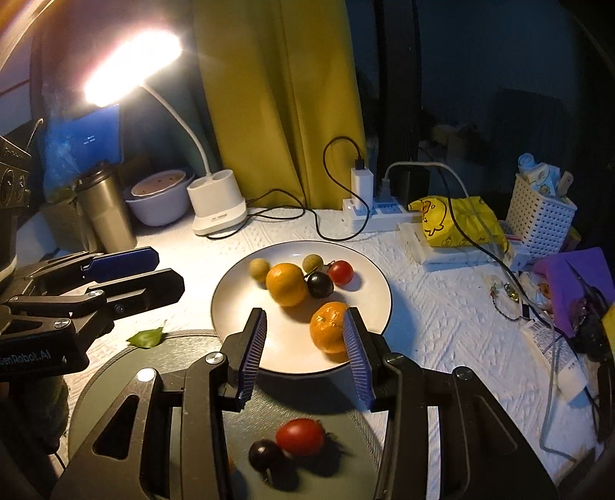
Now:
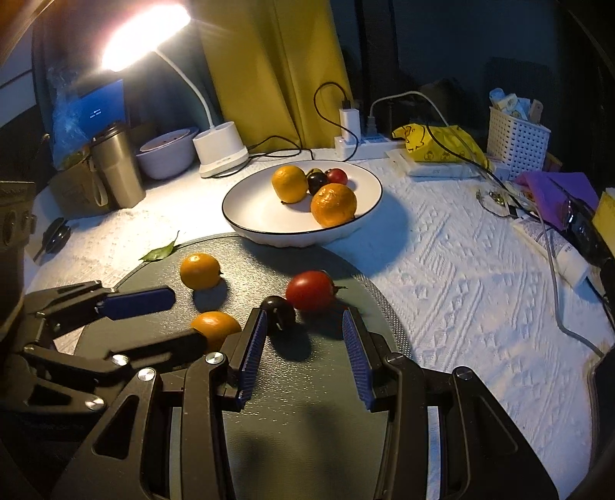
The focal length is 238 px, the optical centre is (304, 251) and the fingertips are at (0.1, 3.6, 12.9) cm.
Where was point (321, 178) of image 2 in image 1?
[323, 278]
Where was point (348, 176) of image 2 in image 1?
[354, 268]
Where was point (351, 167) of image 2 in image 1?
[358, 256]
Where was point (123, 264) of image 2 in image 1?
[110, 339]
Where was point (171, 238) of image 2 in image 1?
[159, 320]
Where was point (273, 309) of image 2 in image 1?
[262, 456]
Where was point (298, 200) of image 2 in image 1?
[296, 304]
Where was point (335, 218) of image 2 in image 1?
[334, 349]
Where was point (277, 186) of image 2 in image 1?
[273, 288]
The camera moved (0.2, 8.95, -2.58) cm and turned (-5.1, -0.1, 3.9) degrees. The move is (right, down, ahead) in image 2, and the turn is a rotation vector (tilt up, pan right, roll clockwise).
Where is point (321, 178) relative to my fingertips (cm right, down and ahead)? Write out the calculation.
Match in image 1: (323, 278)
Lens distortion: small
Without the rotation = (323, 278) rotated by (5.1, 0.1, -3.9) degrees = (324, 255)
Parallax in y = 255 - 178 = 77 px
Pixels from centre = 255 - 251 = 4 px
Depth = (focal length · move down - pixels from centre · move ahead) / parallax = (238 · 8.95 - 4 · (-2.58)) / 77 = (2130.1 - (-10.32)) / 77 = 2140.42 / 77 = 27.8 cm
Right of the camera ≈ 2.1 cm
Down from the camera ≈ -8.9 cm
From the fingertips = (right, down, depth) - fingertips = (2.1, -8.9, 27.8) - (0.1, 3.6, 12.9) = (2.0, -12.5, 14.9) cm
Between the fingers? no
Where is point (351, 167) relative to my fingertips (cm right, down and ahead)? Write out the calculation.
Match in image 1: (358, 256)
Lens distortion: too large to triangulate
Depth by eye ≈ 29.2 cm
Right of the camera ≈ 6.1 cm
Down from the camera ≈ -11.0 cm
From the fingertips = (right, down, depth) - fingertips = (6.1, -11.0, 29.2) - (0.1, 3.6, 12.9) = (6.0, -14.6, 16.3) cm
Between the fingers? no
